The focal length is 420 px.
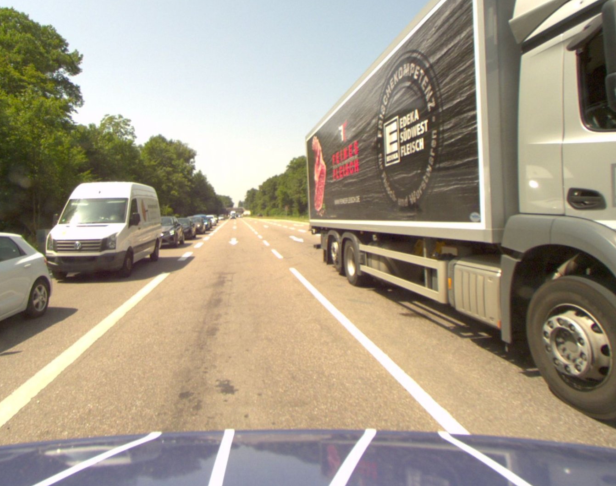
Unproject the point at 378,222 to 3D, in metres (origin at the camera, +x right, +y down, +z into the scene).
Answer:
(1.04, -0.33, 6.86)

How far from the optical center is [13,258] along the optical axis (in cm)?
553

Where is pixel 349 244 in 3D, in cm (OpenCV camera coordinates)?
(74, 2, 866)

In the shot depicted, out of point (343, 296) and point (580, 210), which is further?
point (343, 296)

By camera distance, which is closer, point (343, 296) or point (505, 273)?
point (505, 273)

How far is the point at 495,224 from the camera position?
4.21 metres

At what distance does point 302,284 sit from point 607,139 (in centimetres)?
748

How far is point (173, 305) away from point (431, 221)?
4785 millimetres

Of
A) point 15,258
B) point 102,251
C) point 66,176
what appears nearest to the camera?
point 15,258

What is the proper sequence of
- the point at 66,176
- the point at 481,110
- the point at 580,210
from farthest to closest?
the point at 66,176, the point at 481,110, the point at 580,210

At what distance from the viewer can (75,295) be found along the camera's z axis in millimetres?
8376

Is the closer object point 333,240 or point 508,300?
point 508,300

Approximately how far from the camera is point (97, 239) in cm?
919

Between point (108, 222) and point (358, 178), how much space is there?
24.7 ft

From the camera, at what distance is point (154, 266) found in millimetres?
13296

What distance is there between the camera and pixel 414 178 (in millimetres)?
5433

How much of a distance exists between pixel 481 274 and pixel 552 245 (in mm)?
1252

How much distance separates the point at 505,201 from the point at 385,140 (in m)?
2.42

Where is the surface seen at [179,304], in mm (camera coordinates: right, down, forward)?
(-2453, 1161, 7653)

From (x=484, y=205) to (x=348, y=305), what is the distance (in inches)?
150

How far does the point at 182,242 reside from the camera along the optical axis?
21832 mm

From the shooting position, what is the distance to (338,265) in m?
9.57

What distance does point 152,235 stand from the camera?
508 inches
